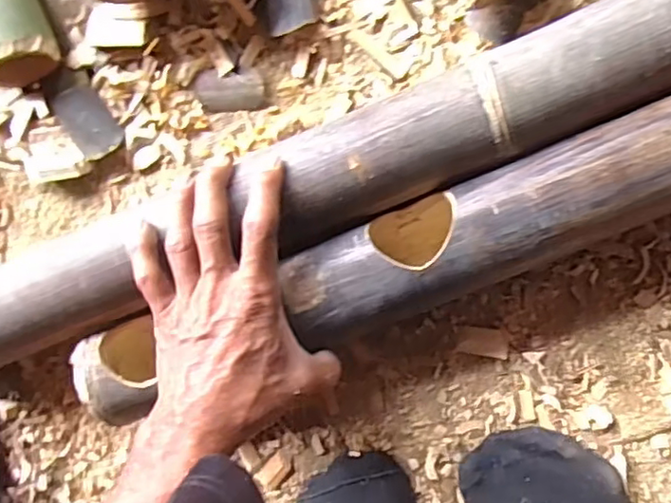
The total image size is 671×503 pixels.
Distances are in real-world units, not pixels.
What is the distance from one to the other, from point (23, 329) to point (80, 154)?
0.140 meters

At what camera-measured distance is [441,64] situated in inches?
18.30

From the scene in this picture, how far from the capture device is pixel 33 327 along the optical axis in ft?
1.487

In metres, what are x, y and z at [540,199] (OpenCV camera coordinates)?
(0.132, -0.034, 0.395)

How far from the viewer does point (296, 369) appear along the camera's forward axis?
0.406 m

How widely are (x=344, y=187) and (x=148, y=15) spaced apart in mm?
218

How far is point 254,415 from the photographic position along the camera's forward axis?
15.04 inches

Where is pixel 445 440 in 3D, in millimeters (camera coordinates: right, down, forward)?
(85, 145, 484)

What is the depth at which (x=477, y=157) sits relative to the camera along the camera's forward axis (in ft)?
1.348

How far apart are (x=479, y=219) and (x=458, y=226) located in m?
0.014

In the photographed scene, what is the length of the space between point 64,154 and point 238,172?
161mm

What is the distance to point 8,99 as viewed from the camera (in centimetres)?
49.6

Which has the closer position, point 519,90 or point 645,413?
point 519,90

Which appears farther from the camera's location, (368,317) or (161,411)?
(368,317)

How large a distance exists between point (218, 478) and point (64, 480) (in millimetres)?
282

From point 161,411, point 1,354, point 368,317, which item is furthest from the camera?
point 1,354

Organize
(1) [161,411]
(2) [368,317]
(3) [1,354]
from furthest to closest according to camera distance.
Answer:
(3) [1,354] → (2) [368,317] → (1) [161,411]

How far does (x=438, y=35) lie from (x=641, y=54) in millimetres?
147

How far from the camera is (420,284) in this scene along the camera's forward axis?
1.357 feet

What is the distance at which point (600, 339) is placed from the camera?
0.468m

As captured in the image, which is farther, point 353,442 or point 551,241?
point 353,442

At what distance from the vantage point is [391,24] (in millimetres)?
467

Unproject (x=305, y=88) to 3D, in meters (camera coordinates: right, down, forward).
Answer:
(-0.023, -0.128, 0.480)
